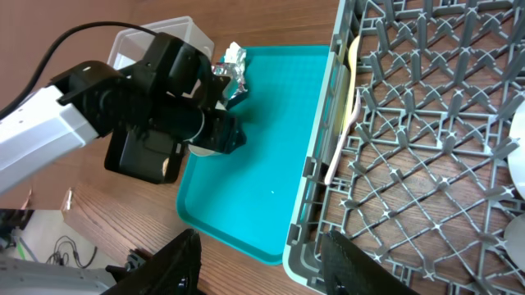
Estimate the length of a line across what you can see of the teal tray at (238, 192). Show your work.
True size ≈ 41.5 cm
Edge pixels: (226, 242), (271, 46)
Size in the image = √((271 - 226)² + (242 - 46)²) = 201 px
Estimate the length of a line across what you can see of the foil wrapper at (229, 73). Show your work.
True size ≈ 12.4 cm
Edge pixels: (228, 48), (231, 107)
Size in the image = √((231 - 228)² + (107 - 48)²) = 59 px
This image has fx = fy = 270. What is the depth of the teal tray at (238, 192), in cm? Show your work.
Depth = focal length · true size / size in the image = 270 · 41.5 / 201 = 55.7 cm
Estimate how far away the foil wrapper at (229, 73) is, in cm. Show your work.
Depth = focal length · true size / size in the image = 270 · 12.4 / 59 = 56.7 cm
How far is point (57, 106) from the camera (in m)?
0.262
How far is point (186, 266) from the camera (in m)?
0.082
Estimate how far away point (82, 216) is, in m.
0.828
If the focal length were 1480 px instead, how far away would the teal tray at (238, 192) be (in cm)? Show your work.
Depth = focal length · true size / size in the image = 1480 · 41.5 / 201 = 305.6 cm
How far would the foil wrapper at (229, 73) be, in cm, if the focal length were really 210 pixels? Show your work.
Depth = focal length · true size / size in the image = 210 · 12.4 / 59 = 44.1 cm
